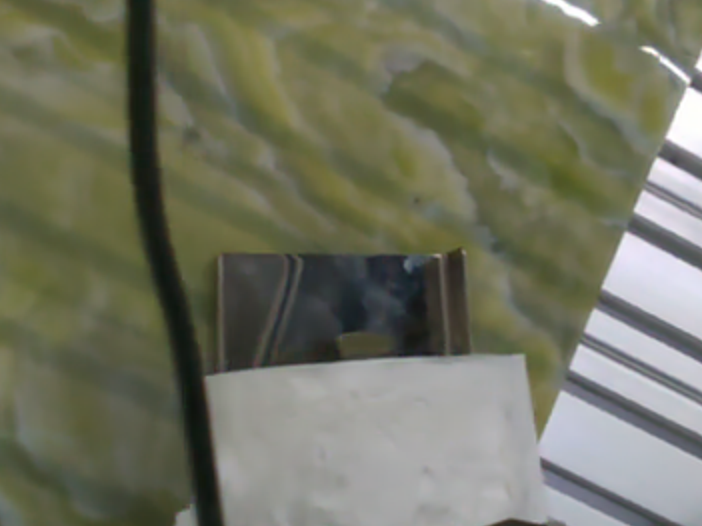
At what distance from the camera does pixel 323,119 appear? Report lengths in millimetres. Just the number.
384
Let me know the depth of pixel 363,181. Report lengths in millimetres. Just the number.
383
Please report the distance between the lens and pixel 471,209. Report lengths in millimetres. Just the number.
391
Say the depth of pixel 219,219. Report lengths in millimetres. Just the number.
368
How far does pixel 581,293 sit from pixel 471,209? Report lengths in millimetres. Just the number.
61
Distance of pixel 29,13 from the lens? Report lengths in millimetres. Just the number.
366
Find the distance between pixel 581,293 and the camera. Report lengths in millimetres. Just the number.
395
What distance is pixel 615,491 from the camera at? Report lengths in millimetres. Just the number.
384
